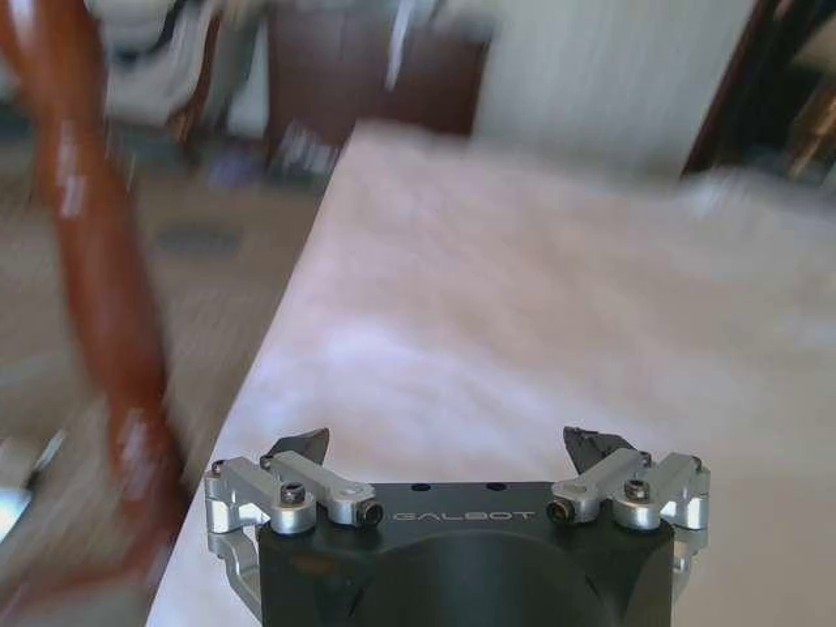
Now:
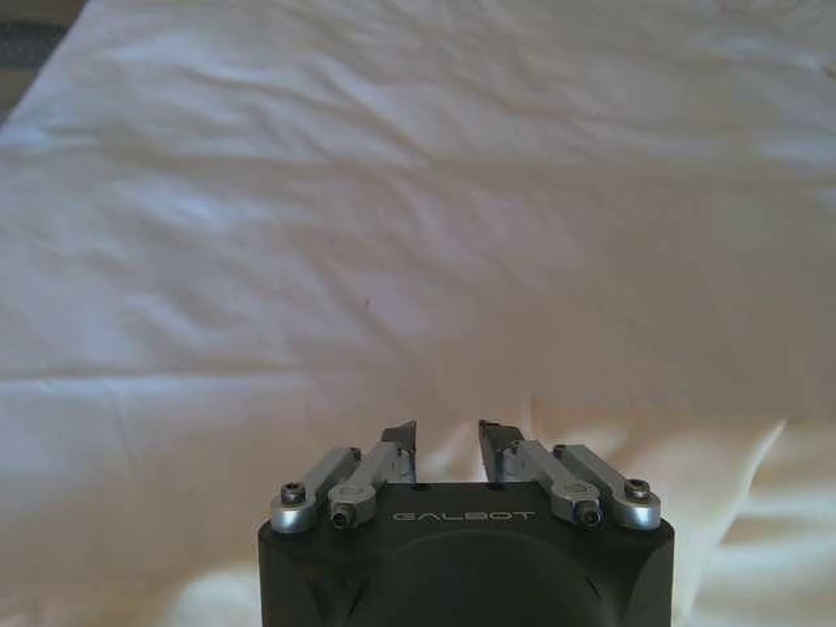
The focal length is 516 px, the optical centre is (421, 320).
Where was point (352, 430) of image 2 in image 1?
out of view
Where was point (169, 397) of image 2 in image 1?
out of view
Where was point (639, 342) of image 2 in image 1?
out of view
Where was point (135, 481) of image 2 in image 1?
out of view
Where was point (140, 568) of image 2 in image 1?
out of view
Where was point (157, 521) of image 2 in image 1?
out of view
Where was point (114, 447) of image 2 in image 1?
out of view
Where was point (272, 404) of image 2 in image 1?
out of view
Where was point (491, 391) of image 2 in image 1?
out of view
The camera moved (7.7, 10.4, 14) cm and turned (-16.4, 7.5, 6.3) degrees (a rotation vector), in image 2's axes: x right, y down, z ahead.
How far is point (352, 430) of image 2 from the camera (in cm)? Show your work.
In image 1: out of view, so can't triangulate
Estimated depth ≈ 28.3 cm
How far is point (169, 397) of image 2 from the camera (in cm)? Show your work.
In image 1: out of view, so can't triangulate
Estimated depth ≈ 27.8 cm
